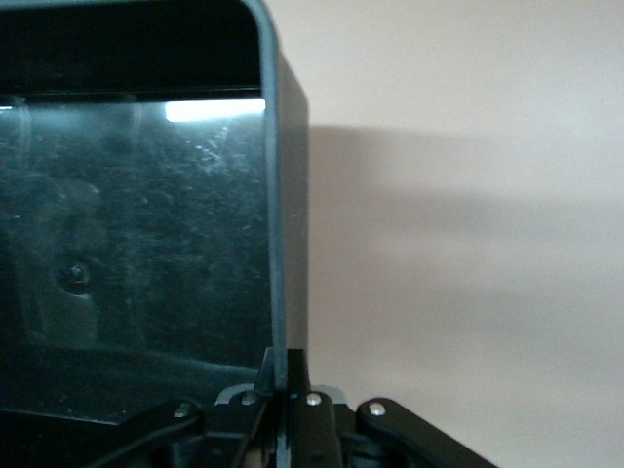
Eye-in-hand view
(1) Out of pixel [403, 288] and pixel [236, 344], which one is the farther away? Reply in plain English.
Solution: Comparing pixel [403, 288] with pixel [236, 344], the object at greater depth is pixel [403, 288].
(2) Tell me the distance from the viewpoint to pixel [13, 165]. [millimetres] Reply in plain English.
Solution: Pixel [13, 165] sits 236mm from the camera.
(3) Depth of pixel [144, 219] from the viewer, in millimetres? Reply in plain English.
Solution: The z-distance from the camera to pixel [144, 219] is 234mm.
